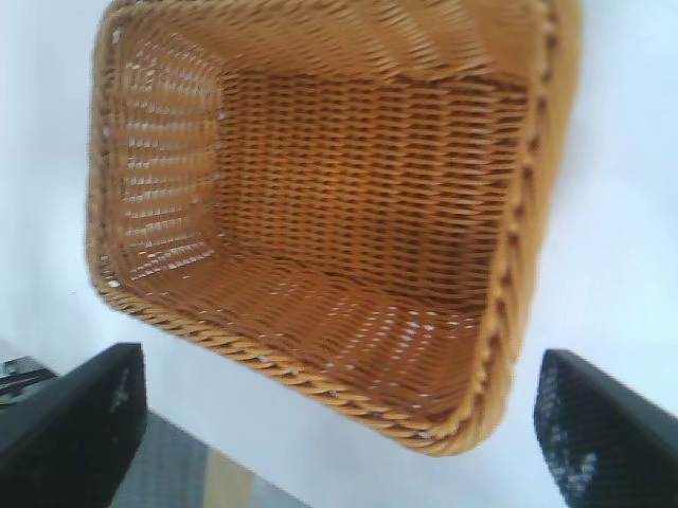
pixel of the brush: brush not found
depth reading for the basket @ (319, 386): 9.6 inches
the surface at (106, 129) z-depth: 13.0 inches
